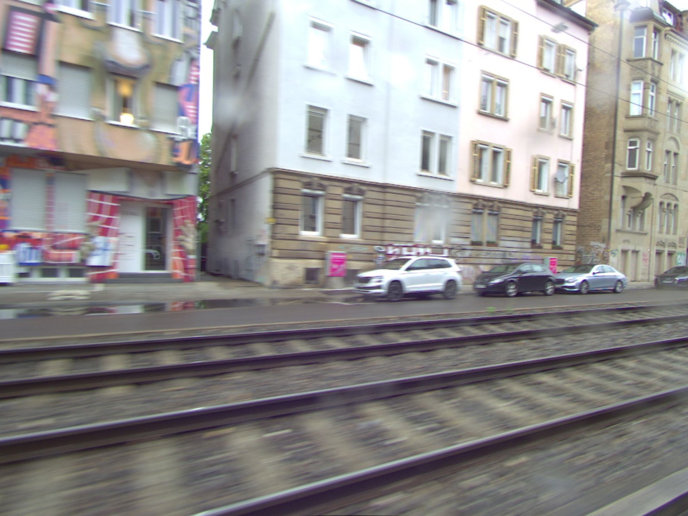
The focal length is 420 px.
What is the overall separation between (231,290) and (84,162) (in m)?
6.87

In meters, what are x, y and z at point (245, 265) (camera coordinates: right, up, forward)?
(-4.47, -0.31, 19.40)

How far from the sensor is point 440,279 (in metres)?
15.8

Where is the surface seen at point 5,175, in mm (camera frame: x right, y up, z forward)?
(-11299, 2657, 14480)

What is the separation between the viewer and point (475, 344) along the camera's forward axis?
7.07 m

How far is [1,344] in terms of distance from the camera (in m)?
6.17

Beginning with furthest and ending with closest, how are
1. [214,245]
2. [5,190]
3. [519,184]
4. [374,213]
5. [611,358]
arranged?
[214,245]
[519,184]
[374,213]
[5,190]
[611,358]

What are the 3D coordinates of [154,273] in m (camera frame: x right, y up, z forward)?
(-7.44, -0.57, 16.86)

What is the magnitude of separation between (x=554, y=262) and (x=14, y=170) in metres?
26.2

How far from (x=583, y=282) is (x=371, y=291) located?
11.8 meters

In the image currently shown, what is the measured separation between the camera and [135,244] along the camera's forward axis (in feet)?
56.0

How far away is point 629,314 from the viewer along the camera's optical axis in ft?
36.6

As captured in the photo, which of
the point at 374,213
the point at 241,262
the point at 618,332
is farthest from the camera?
the point at 241,262

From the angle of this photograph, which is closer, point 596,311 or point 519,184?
point 596,311

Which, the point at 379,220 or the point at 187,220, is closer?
the point at 187,220

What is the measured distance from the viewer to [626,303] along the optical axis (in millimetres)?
12327

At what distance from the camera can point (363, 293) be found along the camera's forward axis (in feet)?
52.5

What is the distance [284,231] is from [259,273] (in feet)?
7.46

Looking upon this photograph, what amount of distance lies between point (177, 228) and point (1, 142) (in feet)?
19.3

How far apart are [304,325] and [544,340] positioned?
14.3 feet

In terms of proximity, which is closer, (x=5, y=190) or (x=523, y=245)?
(x=5, y=190)

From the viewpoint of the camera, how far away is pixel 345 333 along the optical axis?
784cm

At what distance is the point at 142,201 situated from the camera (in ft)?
55.0
